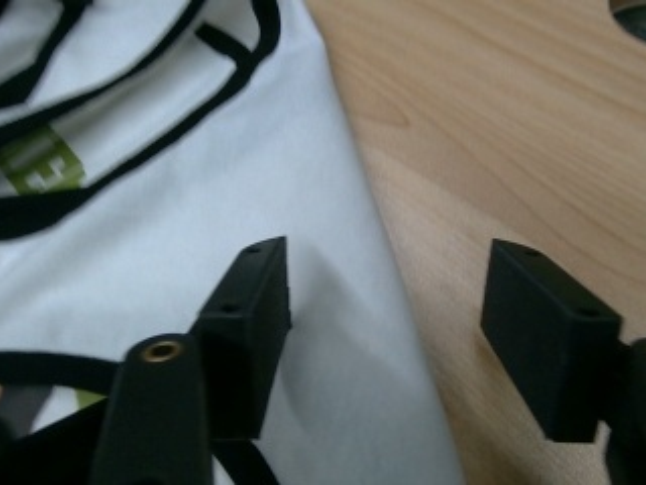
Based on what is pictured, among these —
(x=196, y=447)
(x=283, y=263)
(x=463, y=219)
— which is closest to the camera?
(x=196, y=447)

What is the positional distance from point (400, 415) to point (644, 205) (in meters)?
0.09

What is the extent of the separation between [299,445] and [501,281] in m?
0.06

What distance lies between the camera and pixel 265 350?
0.249 feet

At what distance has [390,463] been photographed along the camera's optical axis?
3.90 inches

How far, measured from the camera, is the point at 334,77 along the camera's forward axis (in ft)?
0.54

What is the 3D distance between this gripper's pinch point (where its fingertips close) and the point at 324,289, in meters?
0.02

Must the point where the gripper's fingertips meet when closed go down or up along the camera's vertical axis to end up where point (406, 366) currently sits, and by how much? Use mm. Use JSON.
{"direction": "down", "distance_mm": 24}

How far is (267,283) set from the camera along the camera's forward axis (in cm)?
7.9

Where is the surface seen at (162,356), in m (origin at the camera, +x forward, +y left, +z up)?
(0.066, 0.024, -0.017)

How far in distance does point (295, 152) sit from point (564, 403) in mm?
93

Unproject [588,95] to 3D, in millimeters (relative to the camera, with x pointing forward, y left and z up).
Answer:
(140, -88, 49)

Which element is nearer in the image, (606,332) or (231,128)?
(606,332)

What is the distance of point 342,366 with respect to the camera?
0.358 ft

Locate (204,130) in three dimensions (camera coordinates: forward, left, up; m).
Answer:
(0.147, 0.039, 0.037)

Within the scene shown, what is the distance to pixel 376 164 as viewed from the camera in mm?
144

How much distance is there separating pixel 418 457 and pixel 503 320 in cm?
3.9

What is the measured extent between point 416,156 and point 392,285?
5.0cm

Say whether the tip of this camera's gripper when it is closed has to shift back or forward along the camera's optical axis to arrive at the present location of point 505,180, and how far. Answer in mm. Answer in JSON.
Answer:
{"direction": "forward", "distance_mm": 20}

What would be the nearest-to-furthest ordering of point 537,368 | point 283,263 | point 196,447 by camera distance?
point 196,447 < point 537,368 < point 283,263

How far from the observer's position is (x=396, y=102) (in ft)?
0.51

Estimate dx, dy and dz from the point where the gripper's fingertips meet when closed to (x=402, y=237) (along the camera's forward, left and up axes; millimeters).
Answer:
(18, -9, 8)

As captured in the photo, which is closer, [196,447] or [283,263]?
[196,447]

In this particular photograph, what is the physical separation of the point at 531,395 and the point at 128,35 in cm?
20.7

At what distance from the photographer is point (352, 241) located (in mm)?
118

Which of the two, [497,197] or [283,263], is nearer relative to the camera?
[283,263]

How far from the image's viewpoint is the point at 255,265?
8.4 centimetres
